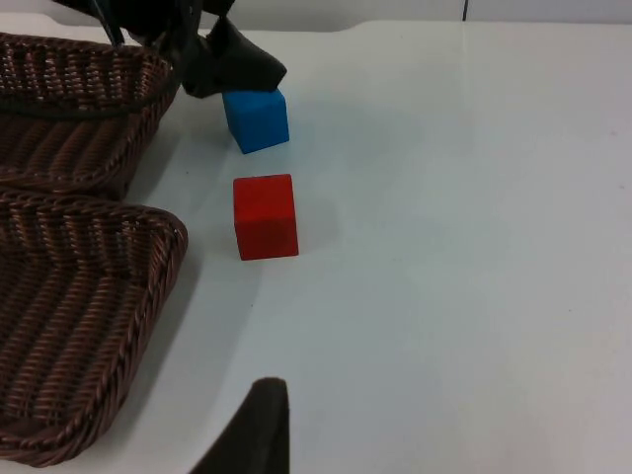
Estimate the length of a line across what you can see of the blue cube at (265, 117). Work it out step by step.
Real size ~ 5.7 cm
Opposite edges: (228, 124), (286, 114)
Apparent size = sqrt((286 - 228)**2 + (124 - 114)**2) = 59 px
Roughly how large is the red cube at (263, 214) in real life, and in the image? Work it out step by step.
Real size ~ 6.6 cm
Opposite edges: (260, 177), (268, 257)
Apparent size = sqrt((268 - 260)**2 + (257 - 177)**2) = 80 px
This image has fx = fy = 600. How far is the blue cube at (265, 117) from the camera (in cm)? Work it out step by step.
Depth = focal length * real size / apparent size = 600 * 5.7 / 59 = 58.0 cm
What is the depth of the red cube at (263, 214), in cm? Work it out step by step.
Depth = focal length * real size / apparent size = 600 * 6.6 / 80 = 49.5 cm
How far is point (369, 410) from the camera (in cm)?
40.7
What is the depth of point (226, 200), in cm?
54.3
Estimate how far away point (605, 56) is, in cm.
66.1
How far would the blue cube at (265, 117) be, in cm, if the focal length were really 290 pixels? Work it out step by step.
Depth = focal length * real size / apparent size = 290 * 5.7 / 59 = 28.0 cm
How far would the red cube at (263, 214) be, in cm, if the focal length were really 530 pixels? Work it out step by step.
Depth = focal length * real size / apparent size = 530 * 6.6 / 80 = 43.7 cm
